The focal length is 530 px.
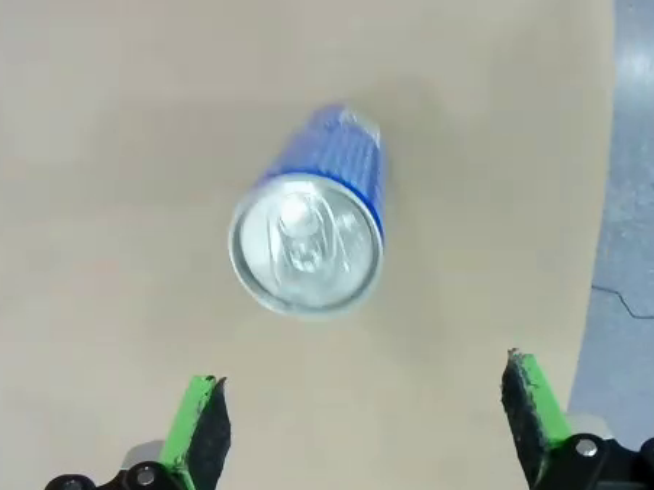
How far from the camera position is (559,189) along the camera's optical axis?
11.38 inches

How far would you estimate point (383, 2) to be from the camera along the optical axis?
0.276m

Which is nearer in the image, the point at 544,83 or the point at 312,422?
the point at 544,83

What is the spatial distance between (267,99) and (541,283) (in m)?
0.206

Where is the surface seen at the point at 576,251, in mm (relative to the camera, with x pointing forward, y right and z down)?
(299, 153, 4)

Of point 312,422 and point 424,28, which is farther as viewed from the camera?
point 312,422

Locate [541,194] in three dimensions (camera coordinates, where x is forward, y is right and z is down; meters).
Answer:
(0.293, 0.127, -0.030)

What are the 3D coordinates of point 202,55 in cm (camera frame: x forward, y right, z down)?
(30.9, -7.9, -11.8)

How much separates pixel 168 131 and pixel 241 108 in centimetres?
5.1

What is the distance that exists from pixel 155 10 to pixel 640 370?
139.5 cm

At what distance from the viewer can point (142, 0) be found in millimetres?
299

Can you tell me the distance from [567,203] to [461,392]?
5.97 inches

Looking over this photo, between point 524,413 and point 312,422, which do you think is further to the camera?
point 312,422

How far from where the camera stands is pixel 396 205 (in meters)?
0.318

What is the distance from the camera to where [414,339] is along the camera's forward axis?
348 millimetres

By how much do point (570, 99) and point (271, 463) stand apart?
36.4 centimetres

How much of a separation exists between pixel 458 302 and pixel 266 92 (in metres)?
0.180

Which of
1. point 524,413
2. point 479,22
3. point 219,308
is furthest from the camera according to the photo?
point 219,308

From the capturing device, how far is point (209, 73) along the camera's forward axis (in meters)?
0.313

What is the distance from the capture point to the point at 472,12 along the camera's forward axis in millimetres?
266

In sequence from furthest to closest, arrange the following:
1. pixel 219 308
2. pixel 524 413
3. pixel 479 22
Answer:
pixel 219 308 > pixel 479 22 > pixel 524 413

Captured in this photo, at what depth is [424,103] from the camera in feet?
0.957

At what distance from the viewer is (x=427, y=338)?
34.5 centimetres
